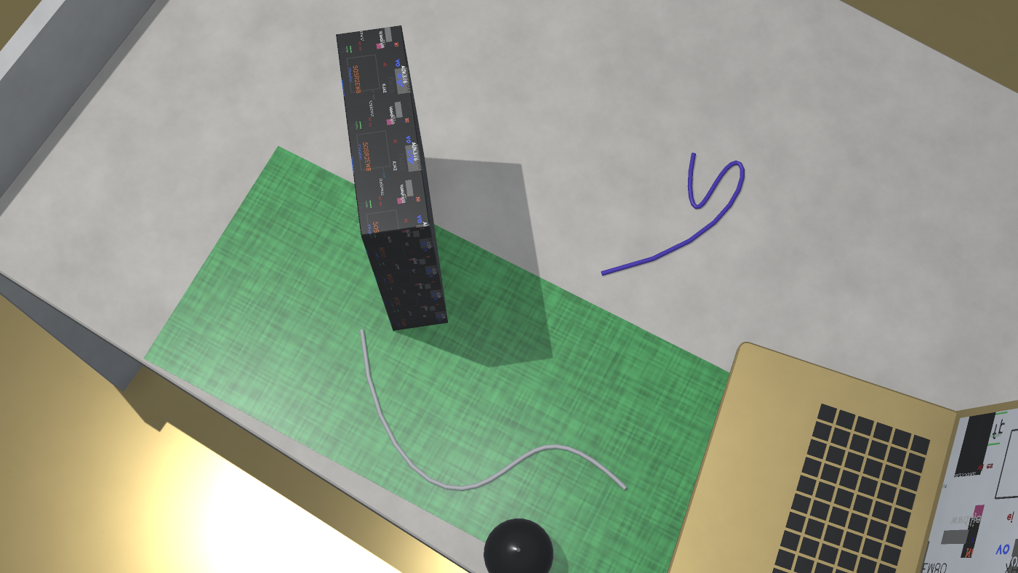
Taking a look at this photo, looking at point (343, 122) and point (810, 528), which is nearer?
point (810, 528)

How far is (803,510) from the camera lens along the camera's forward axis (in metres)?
1.31

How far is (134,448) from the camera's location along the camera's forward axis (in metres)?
1.98

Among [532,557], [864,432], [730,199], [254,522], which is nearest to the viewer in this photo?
[532,557]

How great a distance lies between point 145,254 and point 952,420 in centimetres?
84.3

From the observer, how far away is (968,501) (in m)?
1.25

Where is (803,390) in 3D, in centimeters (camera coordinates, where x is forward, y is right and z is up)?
(134.3, 29.5, -10.4)

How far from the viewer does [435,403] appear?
4.442 ft

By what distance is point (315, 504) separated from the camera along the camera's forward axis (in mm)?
1955

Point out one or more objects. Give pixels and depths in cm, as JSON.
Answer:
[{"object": "ball", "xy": [518, 548], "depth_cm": 124.3}]

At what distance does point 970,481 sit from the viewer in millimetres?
1264

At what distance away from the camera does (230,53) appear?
147.6 cm

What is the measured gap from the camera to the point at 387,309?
4.278ft

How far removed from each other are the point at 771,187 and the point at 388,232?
49.7cm

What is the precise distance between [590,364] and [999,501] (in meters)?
0.41

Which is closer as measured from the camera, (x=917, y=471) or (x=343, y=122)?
(x=917, y=471)

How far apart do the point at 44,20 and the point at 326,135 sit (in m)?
0.30

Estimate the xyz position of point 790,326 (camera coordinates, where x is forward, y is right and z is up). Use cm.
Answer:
(137.6, 28.9, -4.1)
